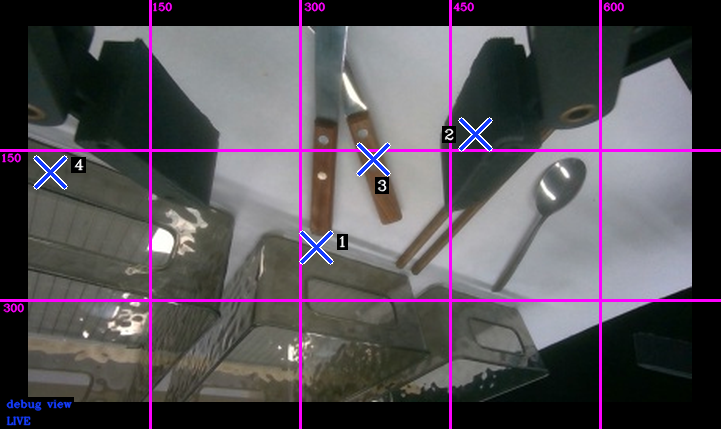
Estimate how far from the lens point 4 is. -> Around 17.8 cm
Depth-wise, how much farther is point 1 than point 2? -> Around 20.7 cm
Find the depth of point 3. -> Around 20.9 cm
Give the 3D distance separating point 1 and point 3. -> Around 10.3 cm
